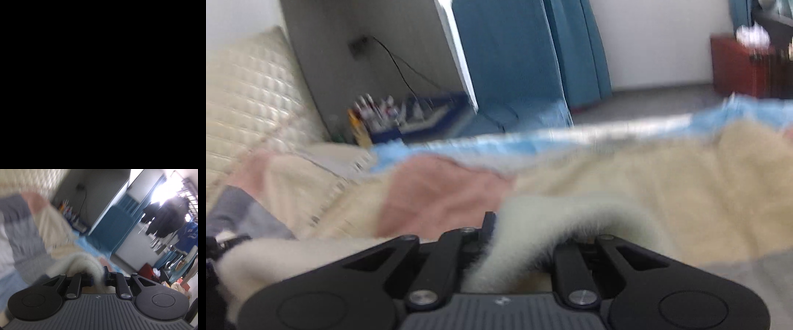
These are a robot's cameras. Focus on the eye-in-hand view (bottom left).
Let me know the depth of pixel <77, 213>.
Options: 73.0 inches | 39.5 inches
39.5 inches
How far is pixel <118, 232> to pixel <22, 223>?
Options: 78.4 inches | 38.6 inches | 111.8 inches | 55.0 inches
38.6 inches
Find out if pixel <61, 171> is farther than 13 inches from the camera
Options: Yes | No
Yes
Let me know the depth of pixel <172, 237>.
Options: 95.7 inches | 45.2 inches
45.2 inches
